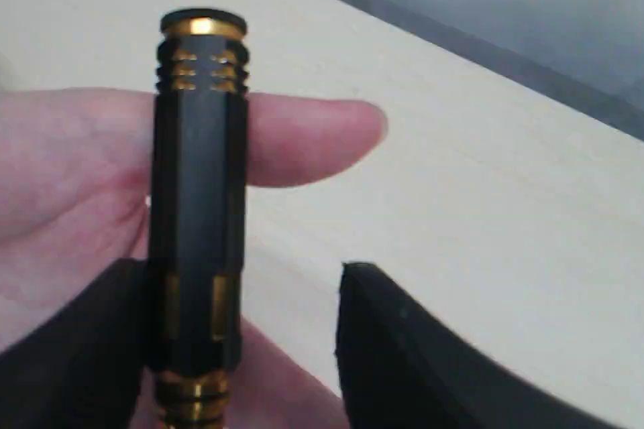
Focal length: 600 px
what's the side-to-side gap from the fingers to the black-handled screwdriver Left by 0.8 centimetres.
The black-handled screwdriver: does the gripper go up or down in its camera picture to point straight at it? Up.
Along the viewing direction, how far away is the black-handled screwdriver? 10.3 centimetres.
